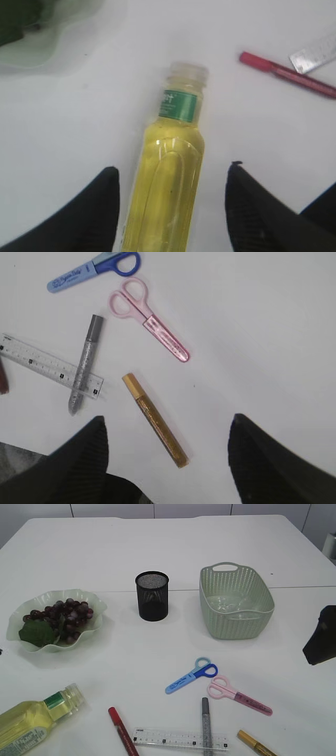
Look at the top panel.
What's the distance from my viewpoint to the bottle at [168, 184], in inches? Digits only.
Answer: 10.7
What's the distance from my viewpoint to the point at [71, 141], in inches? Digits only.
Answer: 12.6
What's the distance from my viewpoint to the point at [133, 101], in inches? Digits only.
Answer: 12.7
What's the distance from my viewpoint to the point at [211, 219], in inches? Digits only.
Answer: 12.9
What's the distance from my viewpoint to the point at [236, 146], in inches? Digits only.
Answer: 12.9
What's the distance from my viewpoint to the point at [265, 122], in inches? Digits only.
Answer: 13.0
